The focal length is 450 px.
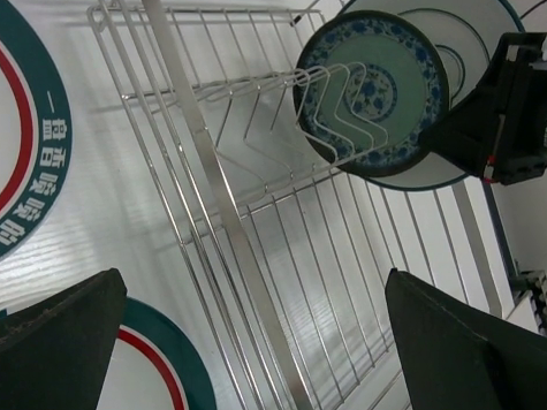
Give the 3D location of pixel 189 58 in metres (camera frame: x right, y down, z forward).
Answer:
(-0.071, -0.123, 0.385)

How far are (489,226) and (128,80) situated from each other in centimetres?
68.4

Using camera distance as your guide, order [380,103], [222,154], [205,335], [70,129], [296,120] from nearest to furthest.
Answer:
[70,129] < [205,335] < [222,154] < [380,103] < [296,120]

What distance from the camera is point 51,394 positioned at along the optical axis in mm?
101

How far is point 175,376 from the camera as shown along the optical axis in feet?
1.003

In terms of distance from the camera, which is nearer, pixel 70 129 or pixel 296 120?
pixel 70 129

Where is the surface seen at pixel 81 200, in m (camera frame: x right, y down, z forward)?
(-0.127, -0.003, 0.297)

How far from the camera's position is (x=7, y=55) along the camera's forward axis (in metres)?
0.273

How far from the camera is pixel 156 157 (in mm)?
346

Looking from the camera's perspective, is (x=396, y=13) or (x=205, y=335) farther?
(x=396, y=13)

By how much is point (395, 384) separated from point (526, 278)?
59.7cm

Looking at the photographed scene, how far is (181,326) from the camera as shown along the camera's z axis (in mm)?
329

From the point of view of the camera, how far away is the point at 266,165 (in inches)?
16.83

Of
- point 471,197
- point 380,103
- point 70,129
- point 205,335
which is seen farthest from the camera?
point 471,197

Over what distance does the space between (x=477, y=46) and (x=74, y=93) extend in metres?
0.339

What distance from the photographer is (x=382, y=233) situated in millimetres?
542

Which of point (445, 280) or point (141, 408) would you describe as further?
point (445, 280)

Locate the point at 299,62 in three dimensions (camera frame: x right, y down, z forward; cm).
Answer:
(2.5, -13.5, 43.4)

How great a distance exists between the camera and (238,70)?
426 mm

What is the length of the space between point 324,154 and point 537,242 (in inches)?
29.08

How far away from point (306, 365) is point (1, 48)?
0.340m

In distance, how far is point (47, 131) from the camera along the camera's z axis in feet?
0.907

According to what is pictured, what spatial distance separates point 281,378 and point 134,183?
0.205m
